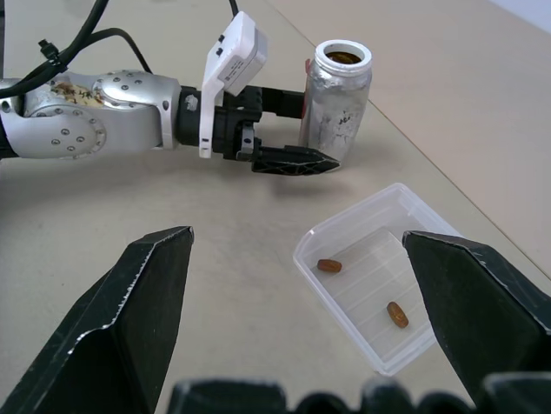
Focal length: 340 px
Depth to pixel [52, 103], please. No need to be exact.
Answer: 9 inches
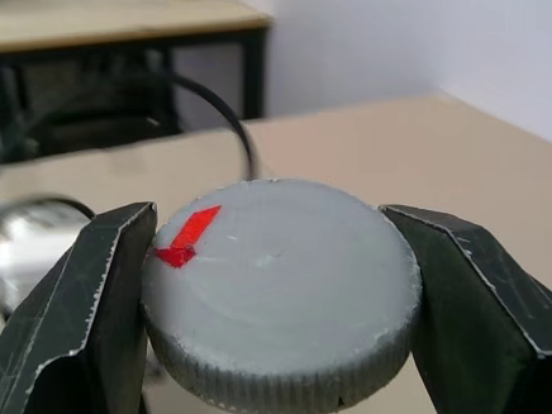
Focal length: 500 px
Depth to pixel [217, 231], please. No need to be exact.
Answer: 4 inches
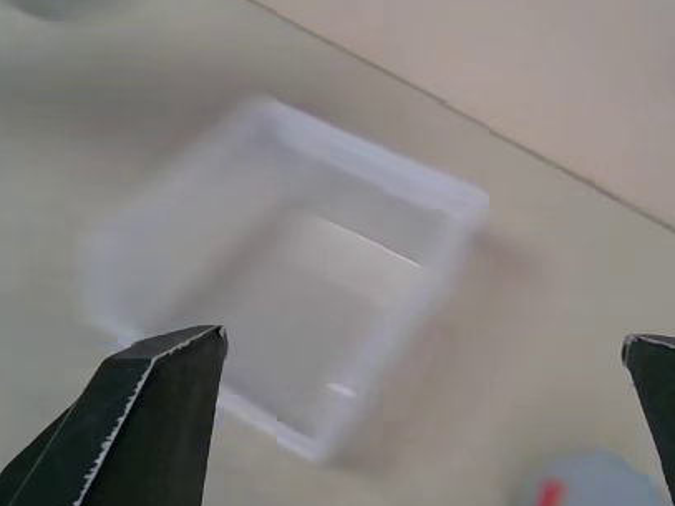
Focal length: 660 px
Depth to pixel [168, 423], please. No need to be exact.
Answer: 3 inches
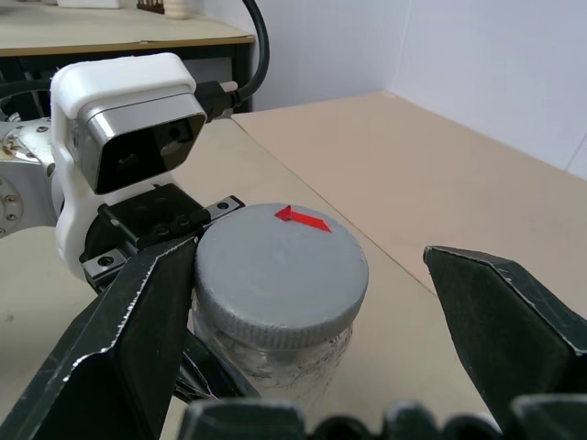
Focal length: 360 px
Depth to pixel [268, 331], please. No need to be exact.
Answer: 3 inches
